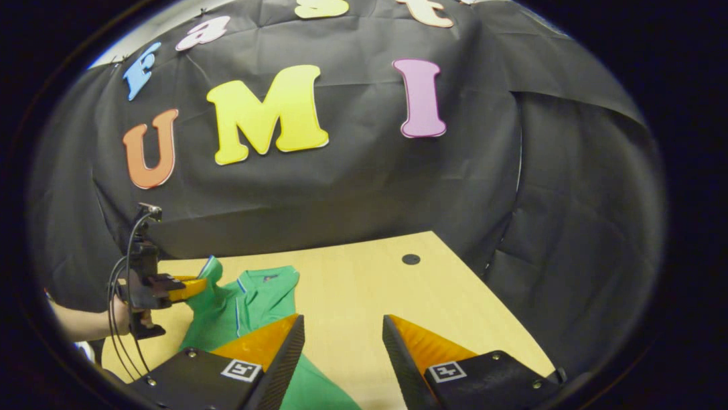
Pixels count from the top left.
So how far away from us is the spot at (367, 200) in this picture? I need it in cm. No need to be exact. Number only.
65
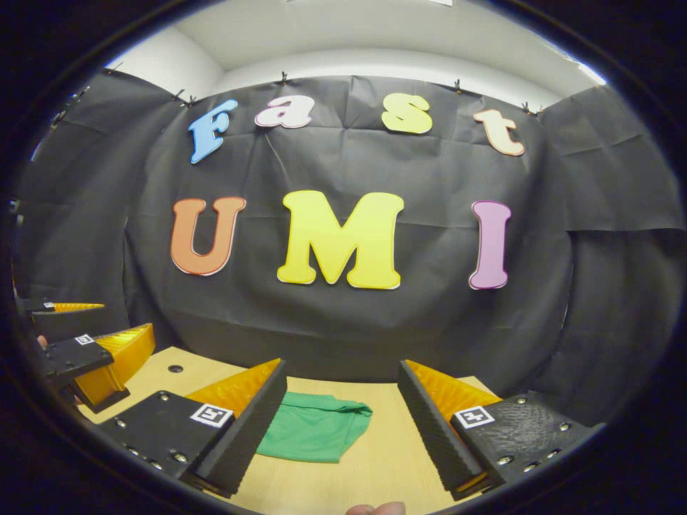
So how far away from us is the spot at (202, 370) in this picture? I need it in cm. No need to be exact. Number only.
53
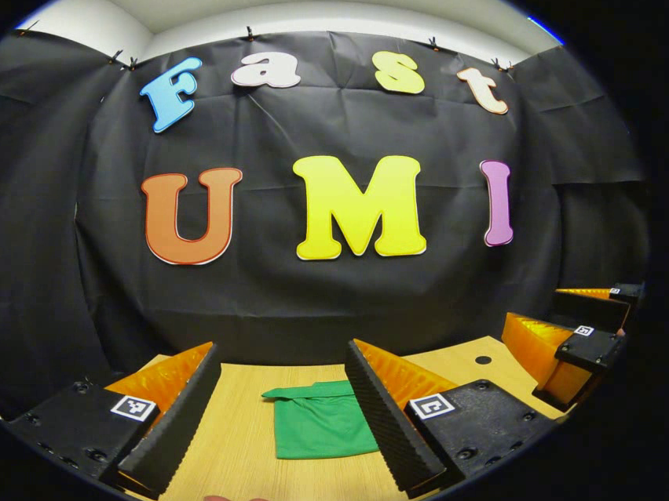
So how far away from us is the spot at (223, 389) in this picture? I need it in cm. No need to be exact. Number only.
45
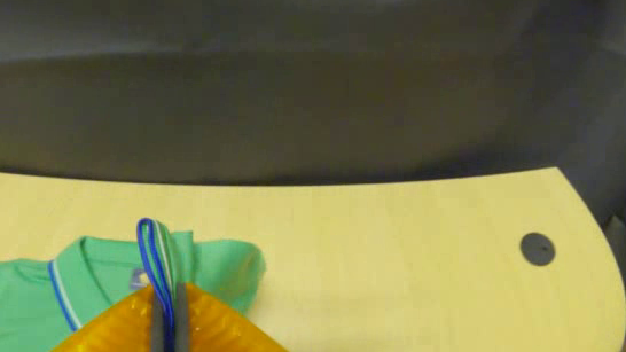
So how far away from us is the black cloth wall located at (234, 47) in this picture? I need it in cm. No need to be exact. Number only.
30
